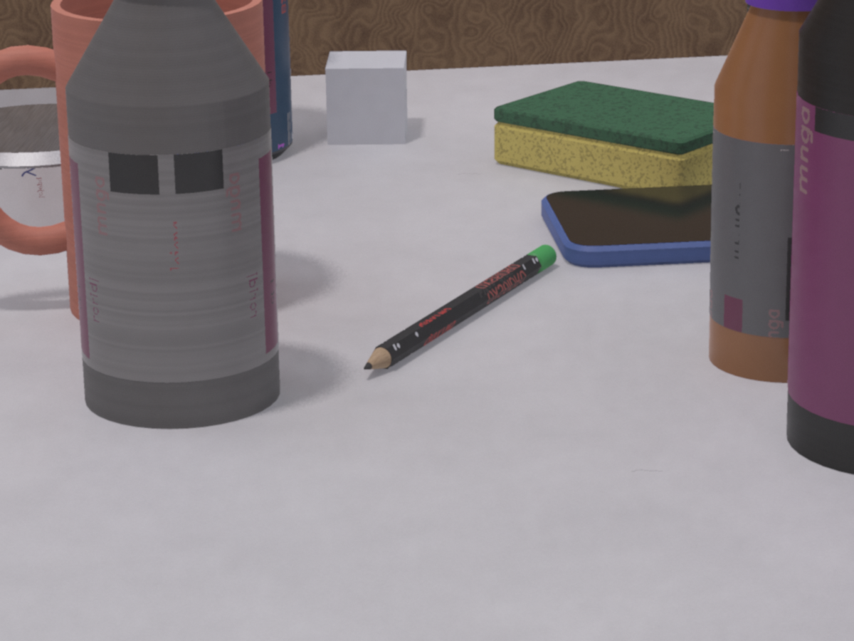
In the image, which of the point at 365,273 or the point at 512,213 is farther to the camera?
the point at 512,213

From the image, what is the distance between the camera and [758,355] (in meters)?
0.796

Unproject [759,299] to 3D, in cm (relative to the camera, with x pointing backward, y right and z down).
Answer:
(-79.0, 10.4, -0.7)

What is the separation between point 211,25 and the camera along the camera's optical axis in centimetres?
74.7

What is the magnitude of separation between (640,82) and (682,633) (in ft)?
1.934

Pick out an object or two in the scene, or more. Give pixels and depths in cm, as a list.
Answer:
- block [366,97]: 107.8 cm
- sponge [608,136]: 100.8 cm

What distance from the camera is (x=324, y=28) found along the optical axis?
148.3cm

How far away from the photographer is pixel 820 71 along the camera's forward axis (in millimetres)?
698

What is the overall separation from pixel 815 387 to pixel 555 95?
358 mm

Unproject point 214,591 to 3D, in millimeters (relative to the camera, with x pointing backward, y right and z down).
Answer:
(-655, -55, 70)

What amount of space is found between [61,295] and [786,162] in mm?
270

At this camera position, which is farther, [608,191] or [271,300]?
[608,191]

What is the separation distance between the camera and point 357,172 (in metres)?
1.042

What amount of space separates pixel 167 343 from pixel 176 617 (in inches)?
5.35

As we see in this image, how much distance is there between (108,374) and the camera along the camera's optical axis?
0.768 m

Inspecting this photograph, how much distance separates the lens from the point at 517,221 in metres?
0.970

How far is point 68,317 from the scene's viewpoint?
34.22 inches

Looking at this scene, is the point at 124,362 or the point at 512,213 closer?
the point at 124,362
